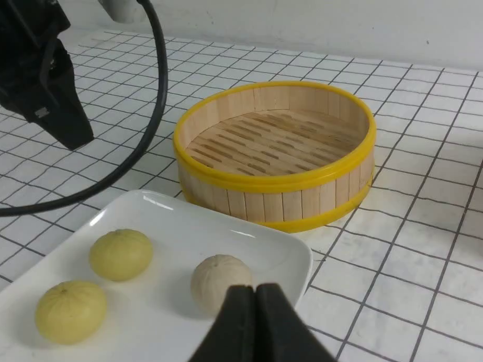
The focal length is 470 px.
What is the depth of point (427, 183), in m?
0.523
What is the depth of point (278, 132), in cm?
58.9
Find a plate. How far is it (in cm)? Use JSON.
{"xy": [143, 344], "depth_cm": 38.1}
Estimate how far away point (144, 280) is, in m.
0.439
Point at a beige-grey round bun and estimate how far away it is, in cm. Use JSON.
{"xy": [220, 272], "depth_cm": 37.9}
